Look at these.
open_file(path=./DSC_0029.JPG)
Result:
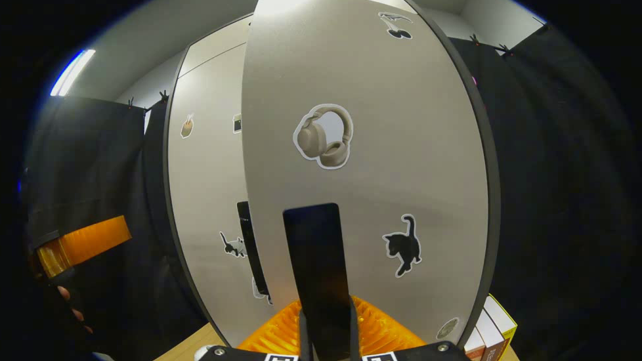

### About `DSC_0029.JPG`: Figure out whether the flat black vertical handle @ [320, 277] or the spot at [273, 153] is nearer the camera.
flat black vertical handle @ [320, 277]

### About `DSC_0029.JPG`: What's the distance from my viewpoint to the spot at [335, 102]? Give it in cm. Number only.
14.1

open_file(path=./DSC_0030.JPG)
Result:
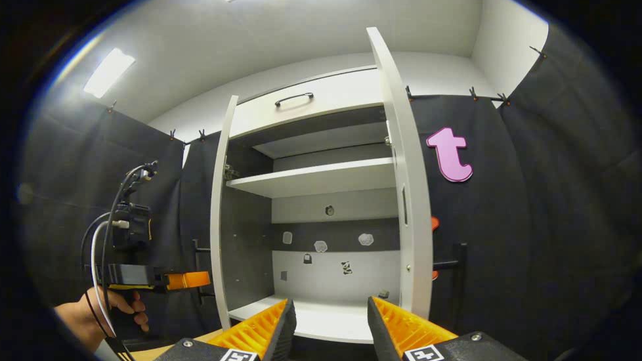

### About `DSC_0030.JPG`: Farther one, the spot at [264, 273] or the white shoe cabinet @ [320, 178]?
spot at [264, 273]

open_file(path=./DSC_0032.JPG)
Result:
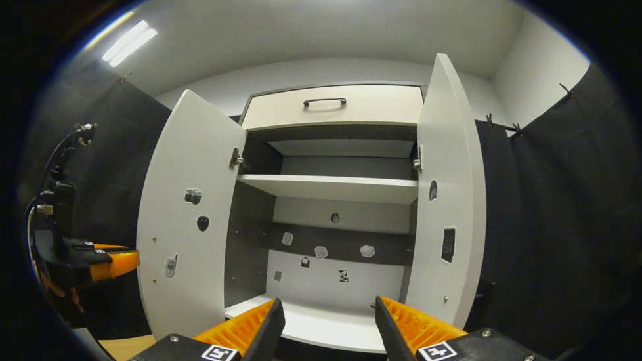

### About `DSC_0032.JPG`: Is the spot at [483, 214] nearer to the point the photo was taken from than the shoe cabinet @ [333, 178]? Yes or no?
Yes

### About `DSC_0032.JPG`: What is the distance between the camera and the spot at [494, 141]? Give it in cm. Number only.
75.3

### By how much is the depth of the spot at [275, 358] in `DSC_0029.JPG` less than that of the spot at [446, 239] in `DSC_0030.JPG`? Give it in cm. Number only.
56.2

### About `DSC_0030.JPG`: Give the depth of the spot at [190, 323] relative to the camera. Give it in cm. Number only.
66.7

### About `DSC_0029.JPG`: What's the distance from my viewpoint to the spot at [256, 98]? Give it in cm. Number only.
13.6

